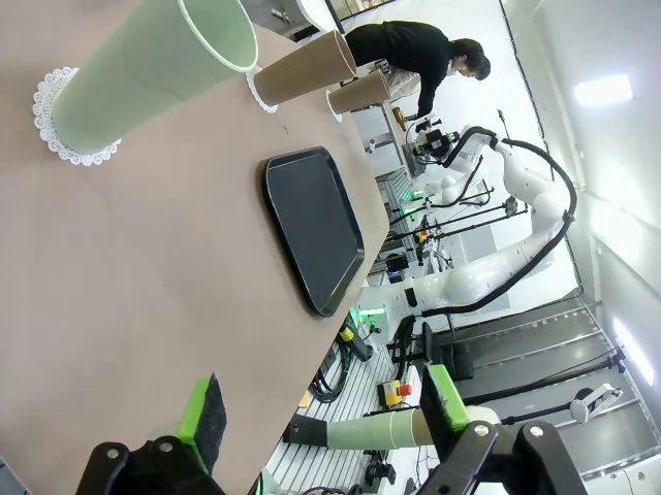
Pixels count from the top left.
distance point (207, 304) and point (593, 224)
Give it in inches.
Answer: 181.7 inches.
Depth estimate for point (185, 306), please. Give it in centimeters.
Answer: 33.0 centimeters.
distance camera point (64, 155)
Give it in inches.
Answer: 9.3 inches.
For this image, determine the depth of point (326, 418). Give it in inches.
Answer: 32.3 inches.
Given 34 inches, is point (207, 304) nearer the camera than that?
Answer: Yep.
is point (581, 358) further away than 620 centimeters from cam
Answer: Nope.
